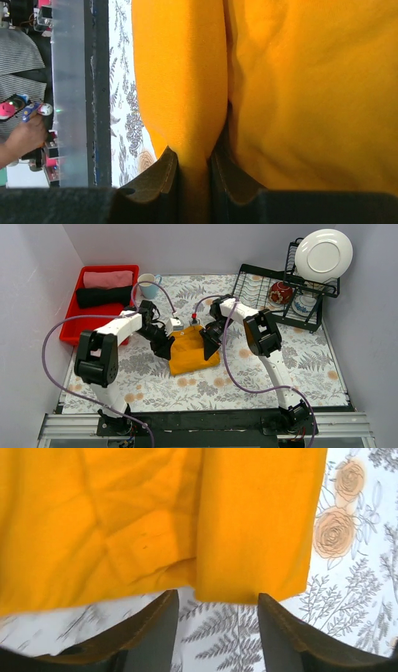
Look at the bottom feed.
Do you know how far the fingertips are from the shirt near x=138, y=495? around 7.1 centimeters
